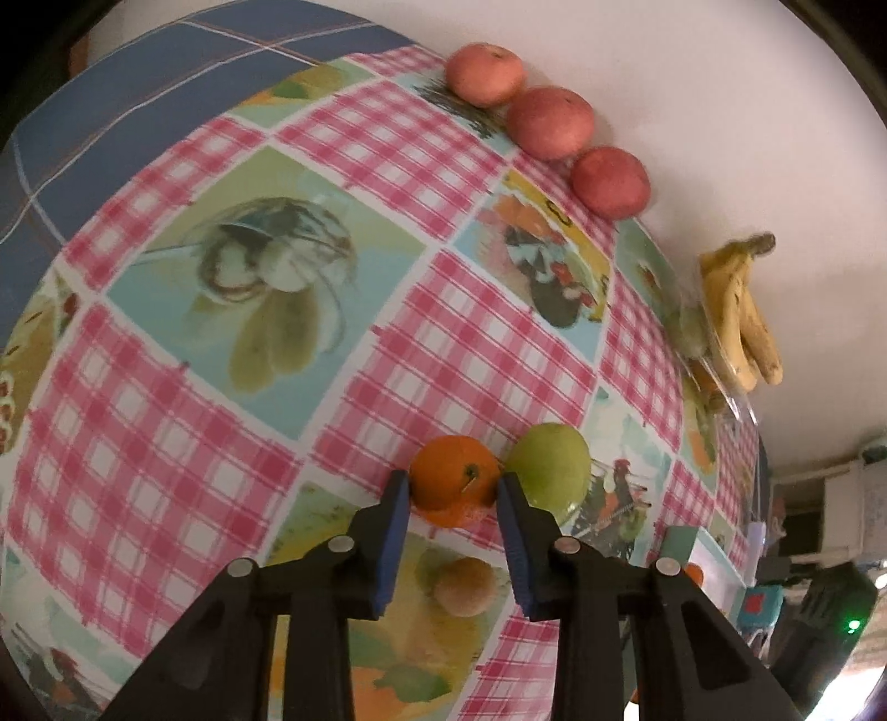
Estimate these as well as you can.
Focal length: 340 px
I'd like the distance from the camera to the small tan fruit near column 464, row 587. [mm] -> Maybe 118 millimetres.
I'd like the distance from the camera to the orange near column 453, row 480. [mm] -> Maybe 117 millimetres.
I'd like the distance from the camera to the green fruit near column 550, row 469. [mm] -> Maybe 134 millimetres.
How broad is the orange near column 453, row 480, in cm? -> The orange near column 453, row 480: about 3.6 centimetres.
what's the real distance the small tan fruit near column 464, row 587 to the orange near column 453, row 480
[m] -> It's about 0.046 metres.
